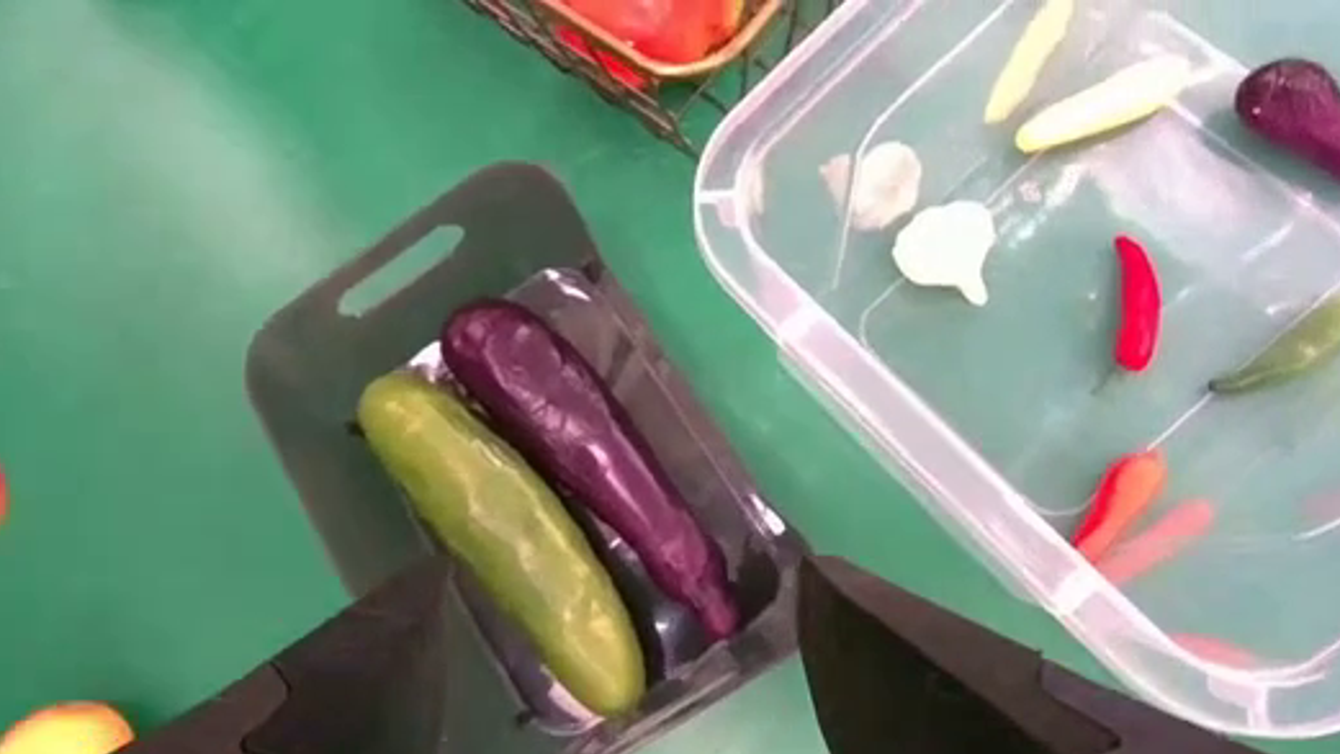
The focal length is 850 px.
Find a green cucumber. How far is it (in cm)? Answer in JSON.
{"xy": [500, 539], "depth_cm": 31.7}
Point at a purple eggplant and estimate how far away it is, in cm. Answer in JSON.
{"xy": [585, 459], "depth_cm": 32.4}
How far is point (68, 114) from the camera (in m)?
0.461
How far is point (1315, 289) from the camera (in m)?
0.308
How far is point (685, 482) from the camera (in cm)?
34.5
